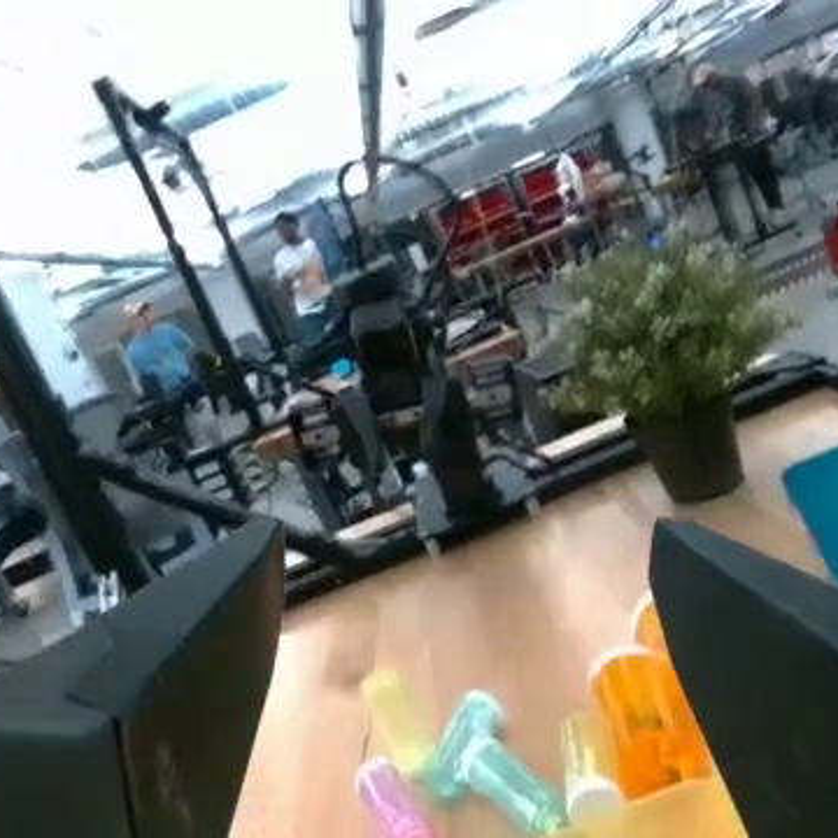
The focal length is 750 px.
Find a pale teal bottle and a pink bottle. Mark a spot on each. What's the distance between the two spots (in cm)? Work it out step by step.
Pale teal bottle: pixel (473, 722), depth ≈ 42.5 cm
Pink bottle: pixel (385, 792), depth ≈ 39.8 cm
Gap across the image ≈ 5.6 cm
Depth gap = 42.5 − 39.8 = 2.7 cm
Total distance = √(gap across the image² + depth gap²) = √(5.6² + 2.7²) = 6.2 cm
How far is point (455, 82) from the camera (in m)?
4.849
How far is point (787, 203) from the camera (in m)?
4.858
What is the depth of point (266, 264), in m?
4.166
